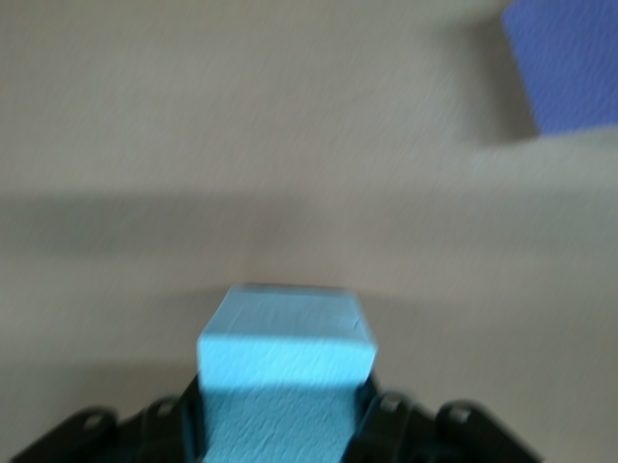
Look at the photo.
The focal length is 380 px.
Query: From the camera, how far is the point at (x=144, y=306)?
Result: Approximately 7.4 inches.
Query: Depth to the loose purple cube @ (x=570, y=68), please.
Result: Approximately 5.6 inches.
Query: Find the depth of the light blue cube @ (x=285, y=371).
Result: Approximately 5.0 inches.
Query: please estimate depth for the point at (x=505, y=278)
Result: Approximately 7.4 inches.
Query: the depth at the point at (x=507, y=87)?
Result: Approximately 6.8 inches.
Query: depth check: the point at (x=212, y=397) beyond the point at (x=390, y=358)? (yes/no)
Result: No.
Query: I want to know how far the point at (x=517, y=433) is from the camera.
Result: Approximately 7.9 inches.
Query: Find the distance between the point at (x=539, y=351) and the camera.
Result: Approximately 7.6 inches.
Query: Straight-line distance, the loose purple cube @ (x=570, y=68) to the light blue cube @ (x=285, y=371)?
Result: Approximately 6.1 inches.
